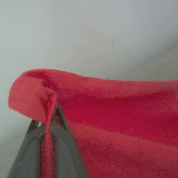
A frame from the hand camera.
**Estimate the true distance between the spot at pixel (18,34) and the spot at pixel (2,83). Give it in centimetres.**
10.6 centimetres

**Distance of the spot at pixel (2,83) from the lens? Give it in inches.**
11.5 inches

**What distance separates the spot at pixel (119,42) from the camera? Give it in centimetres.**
40.5 centimetres

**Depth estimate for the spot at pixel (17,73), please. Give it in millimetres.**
301 millimetres

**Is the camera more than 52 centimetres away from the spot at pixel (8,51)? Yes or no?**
no

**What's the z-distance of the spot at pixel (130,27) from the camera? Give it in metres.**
0.401 metres

